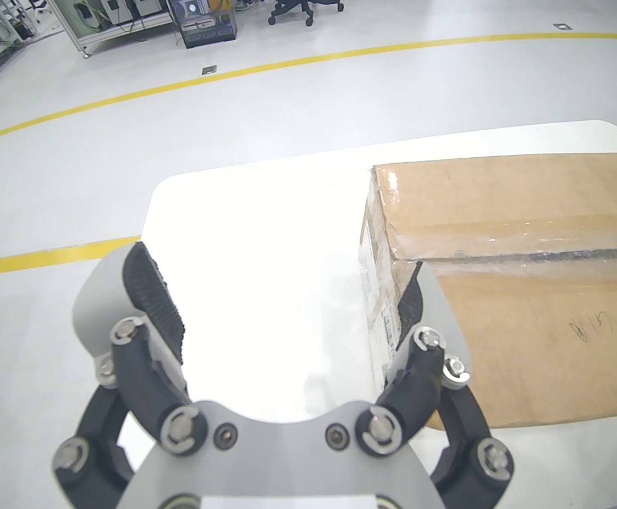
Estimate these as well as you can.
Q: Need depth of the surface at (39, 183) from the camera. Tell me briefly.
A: Roughly 146 cm.
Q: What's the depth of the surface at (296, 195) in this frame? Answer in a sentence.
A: The camera is 49 cm from the surface at (296, 195).
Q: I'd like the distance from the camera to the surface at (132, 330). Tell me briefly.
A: Close to 8 cm.
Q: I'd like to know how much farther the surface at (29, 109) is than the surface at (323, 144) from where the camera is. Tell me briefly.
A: Around 50 cm deeper.
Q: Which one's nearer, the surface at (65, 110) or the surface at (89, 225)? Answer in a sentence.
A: The surface at (89, 225) is closest.
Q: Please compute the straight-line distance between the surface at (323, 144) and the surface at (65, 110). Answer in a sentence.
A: The distance is about 219 cm.
